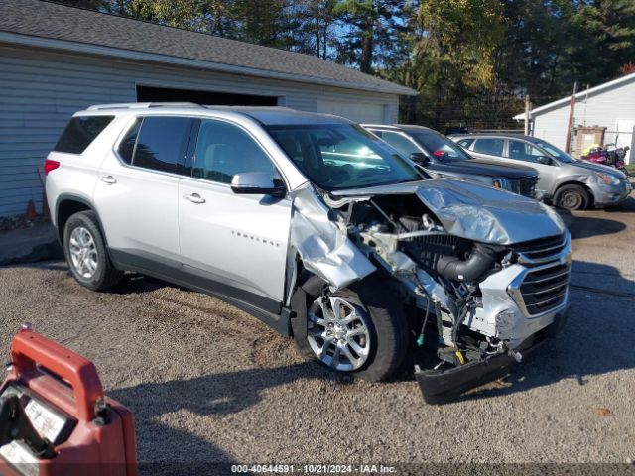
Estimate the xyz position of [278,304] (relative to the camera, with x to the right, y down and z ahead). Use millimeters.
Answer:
(-293, 500, 4102)

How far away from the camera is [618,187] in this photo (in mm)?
11305

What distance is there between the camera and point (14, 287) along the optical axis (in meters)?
5.97

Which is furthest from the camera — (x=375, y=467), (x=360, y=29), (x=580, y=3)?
(x=580, y=3)

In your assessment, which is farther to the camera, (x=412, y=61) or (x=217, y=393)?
(x=412, y=61)

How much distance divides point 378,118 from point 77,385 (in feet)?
66.5

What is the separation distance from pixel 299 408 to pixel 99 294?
3106mm

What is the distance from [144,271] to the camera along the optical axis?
513 cm

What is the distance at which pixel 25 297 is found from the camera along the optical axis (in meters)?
5.65

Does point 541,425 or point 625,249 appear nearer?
point 541,425

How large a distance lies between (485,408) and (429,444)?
598 mm

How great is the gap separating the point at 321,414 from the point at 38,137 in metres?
8.83

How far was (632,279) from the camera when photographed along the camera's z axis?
6.46 metres

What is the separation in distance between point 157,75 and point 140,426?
1009cm

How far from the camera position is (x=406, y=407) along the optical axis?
361cm

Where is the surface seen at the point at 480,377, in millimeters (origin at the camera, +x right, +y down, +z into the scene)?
(1033, 882, 3477)

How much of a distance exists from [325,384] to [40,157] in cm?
851

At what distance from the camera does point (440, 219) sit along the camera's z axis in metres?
3.66

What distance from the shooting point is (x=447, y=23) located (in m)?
32.3

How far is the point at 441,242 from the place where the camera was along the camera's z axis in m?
3.75

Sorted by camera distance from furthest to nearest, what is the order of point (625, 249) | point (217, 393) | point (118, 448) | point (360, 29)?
point (360, 29) → point (625, 249) → point (217, 393) → point (118, 448)

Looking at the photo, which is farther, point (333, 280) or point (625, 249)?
point (625, 249)

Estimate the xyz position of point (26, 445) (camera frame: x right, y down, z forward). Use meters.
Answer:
(-1.10, 0.78, 2.07)
